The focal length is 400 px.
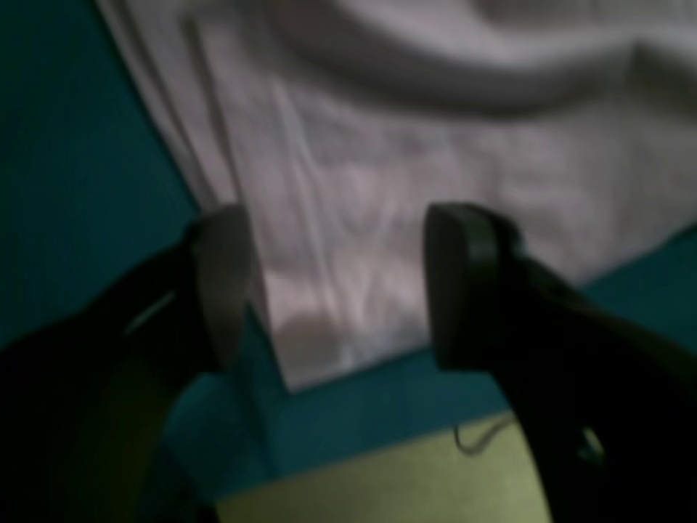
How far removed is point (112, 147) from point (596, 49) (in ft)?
0.66

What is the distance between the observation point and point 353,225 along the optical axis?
163mm

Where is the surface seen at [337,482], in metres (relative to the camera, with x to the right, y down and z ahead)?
(-0.029, 0.567, 1.002)

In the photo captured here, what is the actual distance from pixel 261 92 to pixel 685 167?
6.86 inches

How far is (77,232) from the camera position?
171 mm

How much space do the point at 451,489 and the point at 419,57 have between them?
1095 mm

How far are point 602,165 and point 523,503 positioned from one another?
1117mm

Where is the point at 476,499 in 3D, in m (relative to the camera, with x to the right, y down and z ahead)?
(0.328, 0.608, 0.995)

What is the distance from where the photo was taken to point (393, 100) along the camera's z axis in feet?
0.52

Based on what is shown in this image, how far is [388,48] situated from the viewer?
0.16 m

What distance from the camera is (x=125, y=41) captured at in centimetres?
16.1

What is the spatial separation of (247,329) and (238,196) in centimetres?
5.7

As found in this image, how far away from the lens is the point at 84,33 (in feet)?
0.53

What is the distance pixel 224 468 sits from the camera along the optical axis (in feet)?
0.59

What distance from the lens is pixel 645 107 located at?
155mm

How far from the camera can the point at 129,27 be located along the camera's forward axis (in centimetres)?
16.0

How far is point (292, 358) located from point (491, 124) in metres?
0.12

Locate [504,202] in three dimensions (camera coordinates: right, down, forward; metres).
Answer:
(0.063, -0.024, 0.158)
